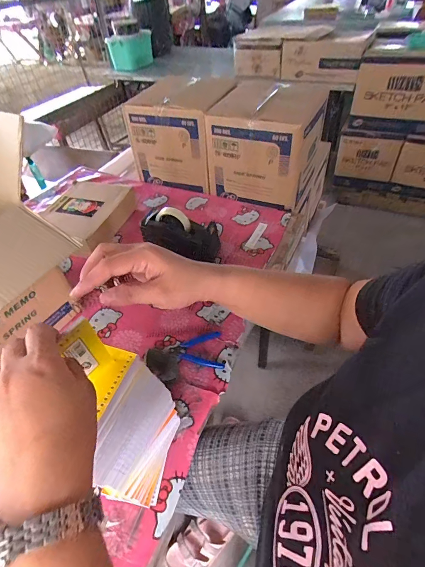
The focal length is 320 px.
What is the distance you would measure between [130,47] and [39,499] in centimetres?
259.7

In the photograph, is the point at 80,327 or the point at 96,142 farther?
the point at 96,142

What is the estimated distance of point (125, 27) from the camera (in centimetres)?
201.2

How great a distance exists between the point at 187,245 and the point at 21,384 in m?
0.654

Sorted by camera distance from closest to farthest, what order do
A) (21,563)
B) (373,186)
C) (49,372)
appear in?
(21,563) → (49,372) → (373,186)

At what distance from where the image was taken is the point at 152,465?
0.498m

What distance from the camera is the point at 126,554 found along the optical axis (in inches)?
17.59

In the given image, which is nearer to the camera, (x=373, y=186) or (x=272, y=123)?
(x=272, y=123)

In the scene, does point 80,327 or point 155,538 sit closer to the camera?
point 80,327

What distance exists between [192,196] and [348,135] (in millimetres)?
1308

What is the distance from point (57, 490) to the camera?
18.5cm

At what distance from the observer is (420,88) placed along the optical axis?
1.644 metres

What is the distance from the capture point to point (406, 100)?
171.4cm

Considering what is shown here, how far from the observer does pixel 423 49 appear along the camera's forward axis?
164.3 centimetres

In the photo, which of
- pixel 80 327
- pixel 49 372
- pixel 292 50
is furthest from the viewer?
pixel 292 50

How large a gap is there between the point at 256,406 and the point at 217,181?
0.906 metres

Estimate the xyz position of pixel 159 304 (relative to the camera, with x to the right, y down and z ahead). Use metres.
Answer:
(-0.054, 0.021, 0.327)

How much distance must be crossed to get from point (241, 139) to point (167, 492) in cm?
83.0

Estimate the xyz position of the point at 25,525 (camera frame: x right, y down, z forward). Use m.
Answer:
(-0.101, 0.131, 0.173)

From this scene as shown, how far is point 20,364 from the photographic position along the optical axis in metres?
0.226

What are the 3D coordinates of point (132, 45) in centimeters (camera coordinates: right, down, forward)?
(-52.5, -156.8, 210.8)

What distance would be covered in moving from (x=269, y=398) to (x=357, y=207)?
4.575 feet

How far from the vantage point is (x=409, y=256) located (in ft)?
6.029
